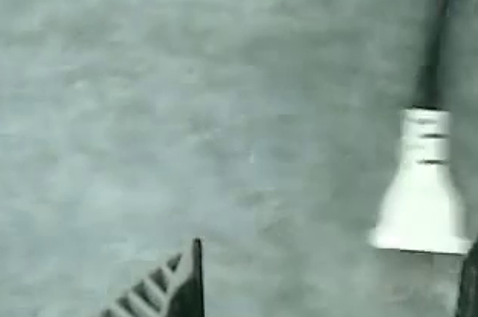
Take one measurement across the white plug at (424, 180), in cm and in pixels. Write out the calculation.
Real size ≈ 4.0 cm
Edges: (419, 250), (431, 110)
Size in the image = sqrt((431 - 419)^2 + (250 - 110)^2) = 141 px
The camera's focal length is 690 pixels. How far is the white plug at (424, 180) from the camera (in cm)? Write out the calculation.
Depth = focal length * real size / size in the image = 690 * 4.0 / 141 = 19.6 cm
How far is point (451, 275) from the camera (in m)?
0.20
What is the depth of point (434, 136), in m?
0.19
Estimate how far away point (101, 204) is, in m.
0.18
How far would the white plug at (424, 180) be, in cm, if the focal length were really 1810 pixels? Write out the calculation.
Depth = focal length * real size / size in the image = 1810 * 4.0 / 141 = 51.3 cm
